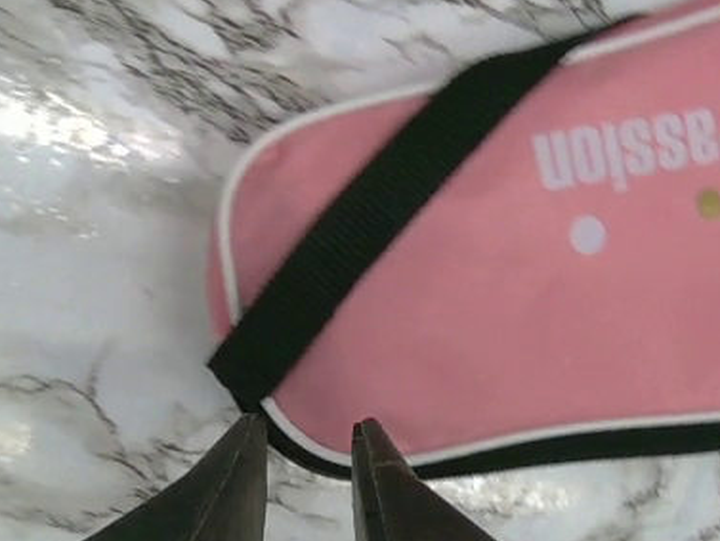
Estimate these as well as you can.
Distance (the cover at (642, 310), the point at (84, 511)): 16.9 cm
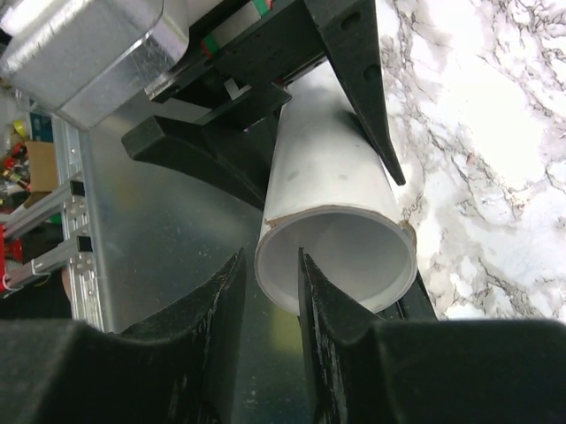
Distance (the white tube at (332, 176), the point at (266, 87)): 6.9 cm
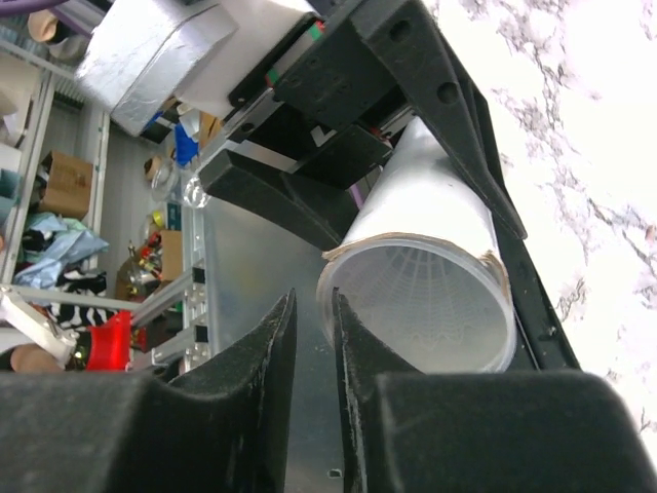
Distance (the point at (46, 227), the white shuttlecock at (436, 324)): 207.7 cm
